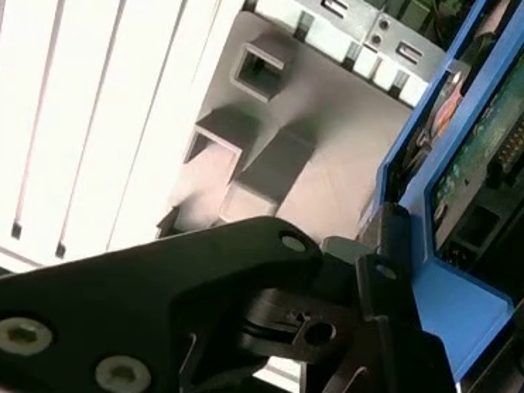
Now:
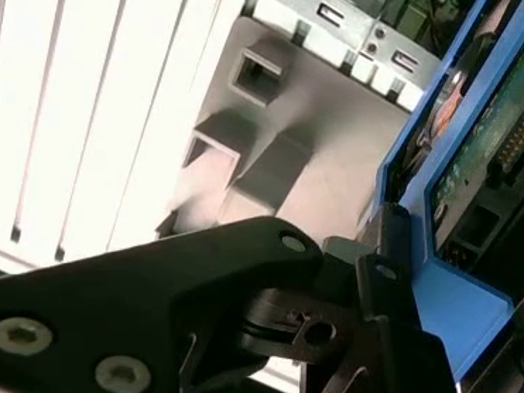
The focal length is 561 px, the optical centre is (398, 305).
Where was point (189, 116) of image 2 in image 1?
[191, 113]
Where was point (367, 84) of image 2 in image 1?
[370, 79]
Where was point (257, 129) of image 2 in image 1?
[259, 125]
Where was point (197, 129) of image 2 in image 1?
[198, 124]
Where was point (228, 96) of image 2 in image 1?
[229, 92]
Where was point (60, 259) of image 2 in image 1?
[60, 256]
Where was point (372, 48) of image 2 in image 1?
[376, 40]
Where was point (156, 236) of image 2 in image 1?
[156, 233]
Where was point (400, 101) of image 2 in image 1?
[402, 96]
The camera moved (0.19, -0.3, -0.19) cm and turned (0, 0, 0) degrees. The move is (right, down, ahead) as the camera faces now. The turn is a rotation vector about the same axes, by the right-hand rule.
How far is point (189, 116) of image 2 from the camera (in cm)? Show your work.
Same point in image 1: (191, 113)
Lens distortion: small
Corrected for the turn = (191, 113) rotated by (0, 0, 0) degrees = (191, 113)
Disparity in y = 113 − 116 = -3 px, too small to triangulate
Depth ≈ 44.0 cm
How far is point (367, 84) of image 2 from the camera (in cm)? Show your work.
Same point in image 1: (370, 79)
Lens distortion: small
Corrected for the turn = (370, 79) rotated by (0, 0, 0) degrees = (370, 79)
Disparity in y = 79 − 84 = -5 px, too small to triangulate
Depth ≈ 42.0 cm
